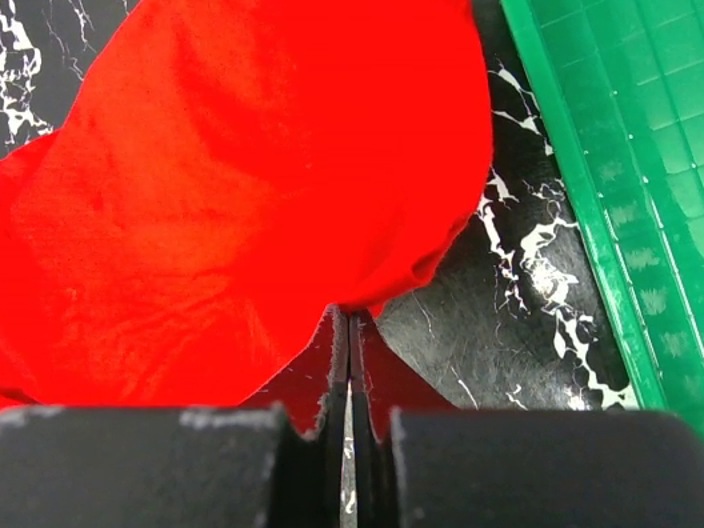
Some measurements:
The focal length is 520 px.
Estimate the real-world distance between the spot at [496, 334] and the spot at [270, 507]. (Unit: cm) The distance separating the spot at [496, 334] and the spot at [270, 507] is roughly 32.1 centimeters.
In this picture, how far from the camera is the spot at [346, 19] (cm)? The distance between the camera and the spot at [346, 19] comes out to 28.8 centimeters.
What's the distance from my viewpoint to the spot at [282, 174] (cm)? The spot at [282, 174] appears at a camera distance of 31.3 centimeters.
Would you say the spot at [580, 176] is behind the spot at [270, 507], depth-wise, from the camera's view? yes
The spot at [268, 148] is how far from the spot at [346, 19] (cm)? The distance of the spot at [346, 19] from the spot at [268, 148] is about 8.6 centimeters.
